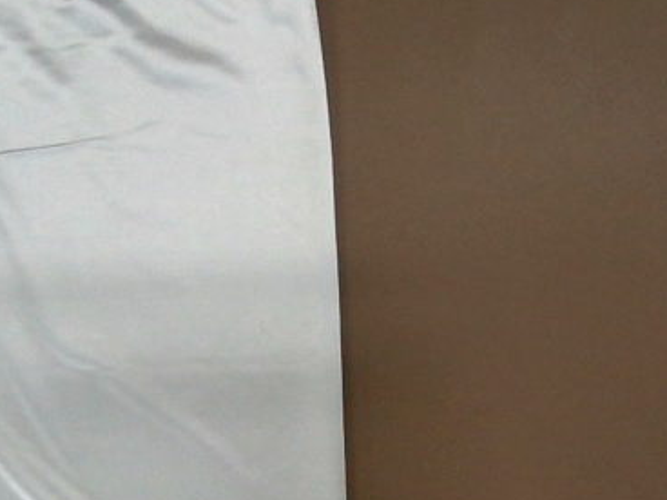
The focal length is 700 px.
- cloth (x, y): (93, 296)
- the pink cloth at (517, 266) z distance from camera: pink cloth not found
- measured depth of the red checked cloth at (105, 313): not in view
- sensor-to-point at (435, 372) distance: 611 mm
